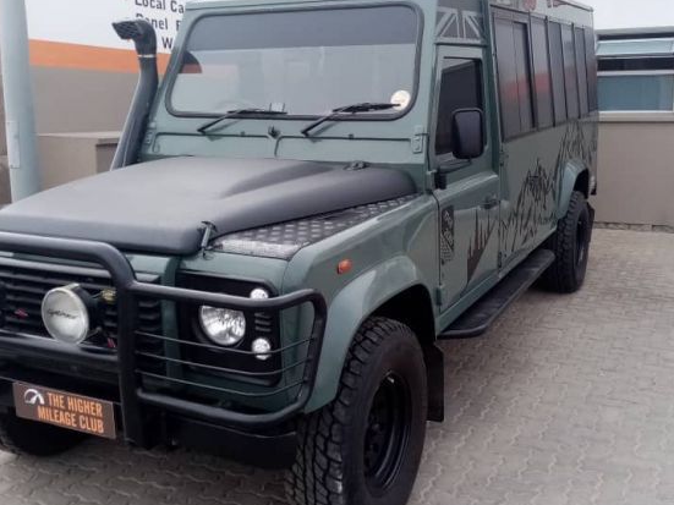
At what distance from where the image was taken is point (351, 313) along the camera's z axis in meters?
2.83

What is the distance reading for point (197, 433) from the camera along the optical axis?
8.84 ft

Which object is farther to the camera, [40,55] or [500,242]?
[40,55]

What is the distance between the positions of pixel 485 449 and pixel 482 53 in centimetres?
212

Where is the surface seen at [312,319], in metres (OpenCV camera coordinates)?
(-0.08, 0.23, 2.70)

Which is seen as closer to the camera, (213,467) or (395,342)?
(395,342)

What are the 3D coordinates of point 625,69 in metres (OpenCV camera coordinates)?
(3.41, -2.17, 9.19)

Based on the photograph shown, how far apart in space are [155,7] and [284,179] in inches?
202

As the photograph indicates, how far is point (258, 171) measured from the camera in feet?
11.4

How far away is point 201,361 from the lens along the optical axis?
2758 mm

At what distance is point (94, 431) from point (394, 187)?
1.62 metres

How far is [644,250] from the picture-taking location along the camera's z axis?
8.44m

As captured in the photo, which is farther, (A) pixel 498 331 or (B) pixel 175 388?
(A) pixel 498 331

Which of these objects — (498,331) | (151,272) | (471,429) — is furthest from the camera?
(498,331)

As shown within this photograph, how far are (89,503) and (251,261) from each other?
161 centimetres

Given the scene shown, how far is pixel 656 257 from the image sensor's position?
8.09m

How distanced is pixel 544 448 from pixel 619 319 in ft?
7.93

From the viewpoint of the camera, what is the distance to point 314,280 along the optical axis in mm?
2667

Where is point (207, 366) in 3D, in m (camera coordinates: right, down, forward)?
(-0.43, 0.37, 2.63)

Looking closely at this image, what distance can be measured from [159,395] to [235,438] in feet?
0.95

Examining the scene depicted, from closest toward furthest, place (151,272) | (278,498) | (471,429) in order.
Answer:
(151,272) → (278,498) → (471,429)

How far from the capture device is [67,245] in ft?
8.65

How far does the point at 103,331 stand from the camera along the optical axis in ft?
9.09
